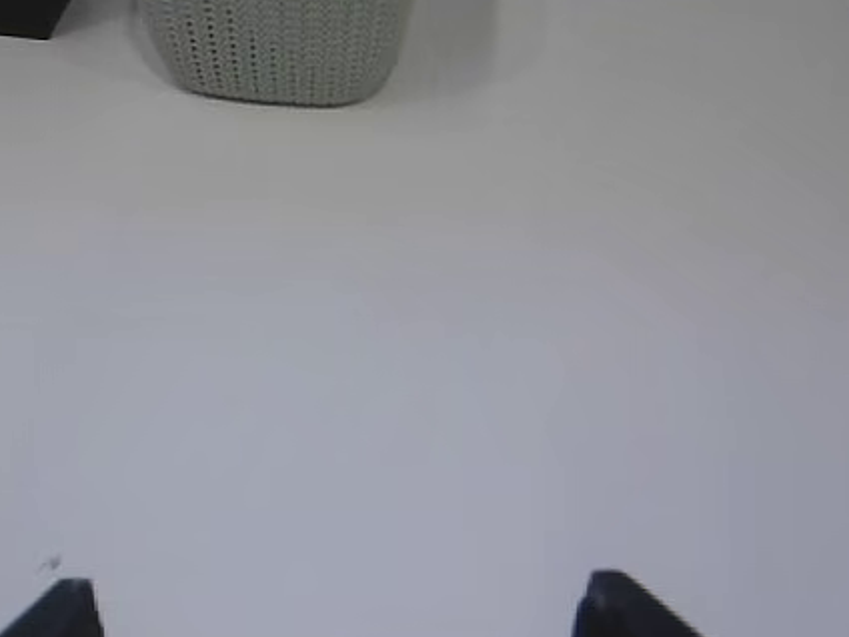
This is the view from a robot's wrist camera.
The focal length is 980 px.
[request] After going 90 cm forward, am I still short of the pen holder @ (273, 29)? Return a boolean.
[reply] False
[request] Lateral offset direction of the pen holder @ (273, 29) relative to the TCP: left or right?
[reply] Easy: left.
